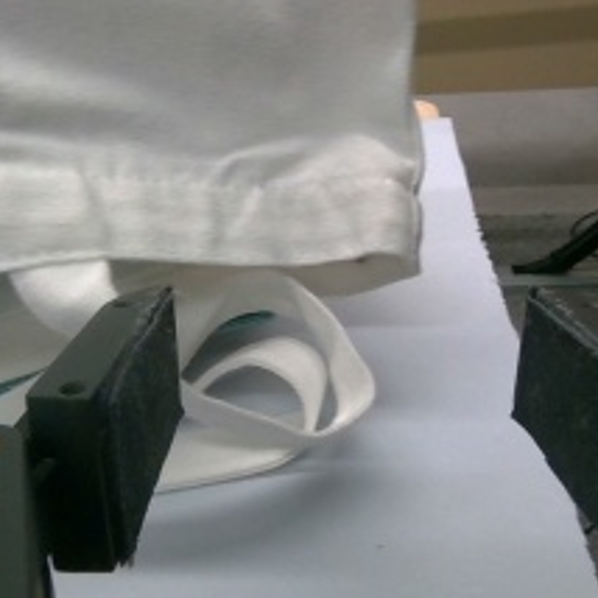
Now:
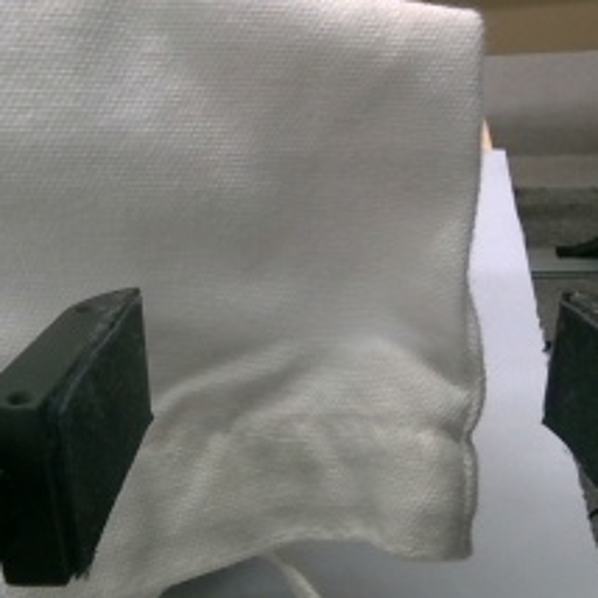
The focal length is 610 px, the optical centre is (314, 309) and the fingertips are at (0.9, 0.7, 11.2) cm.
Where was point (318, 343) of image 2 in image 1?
[319, 137]
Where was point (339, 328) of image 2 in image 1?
[332, 127]
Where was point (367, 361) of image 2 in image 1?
[351, 146]
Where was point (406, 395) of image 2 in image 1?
[375, 164]
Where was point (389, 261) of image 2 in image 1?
[363, 81]
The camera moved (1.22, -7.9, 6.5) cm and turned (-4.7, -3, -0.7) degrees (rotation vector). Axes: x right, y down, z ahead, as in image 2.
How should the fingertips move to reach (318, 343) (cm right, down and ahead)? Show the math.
In image 1: (319, 137)
Lens distortion: small
Corrected for the turn = (319, 137) rotated by (4.7, 3, 0.7) degrees = (354, 81)
Shift in y = 81 - 343 = -262 px
Pixels from centre = 81 - 309 = -228 px
Depth = (focal length × move down - pixels from centre × move ahead) / shift = (610 × (-7.9) - (-228) × 6.5) / (-262) = (-4819 - (-1482)) / (-262) = -3337 / (-262) = 12.7 cm
Right of the camera = (x - centre x) × depth / focal length = (318 - 314) × 12.7 / 610 = 0.1 cm
Down from the camera = (y - centre y) × depth / focal length = (343 - 309) × 12.7 / 610 = 0.7 cm
Offset = (right, down, depth) - fingertips = (0.1, 0.7, 12.7) - (0.9, 0.7, 11.2) = (-0.8, 0.0, 1.5) cm
Is that point where the fingertips would close? maybe
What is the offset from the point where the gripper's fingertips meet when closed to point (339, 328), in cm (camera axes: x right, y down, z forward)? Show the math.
In image 1: (332, 127)
Lens distortion: small
Corrected for the turn = (332, 127) rotated by (4.7, 3, 0.7) degrees = (368, 71)
Shift in y = 71 - 328 = -257 px
Pixels from centre = 71 - 309 = -238 px
Depth = (focal length × move down - pixels from centre × move ahead) / shift = (610 × (-7.9) - (-238) × 6.5) / (-257) = (-4819 - (-1547)) / (-257) = -3272 / (-257) = 12.7 cm
Right of the camera = (x - centre x) × depth / focal length = (339 - 314) × 12.7 / 610 = 0.5 cm
Down from the camera = (y - centre y) × depth / focal length = (328 - 309) × 12.7 / 610 = 0.4 cm
Offset = (right, down, depth) - fingertips = (0.5, 0.4, 12.7) - (0.9, 0.7, 11.2) = (-0.4, -0.3, 1.5) cm
Is that point where the fingertips would close? maybe
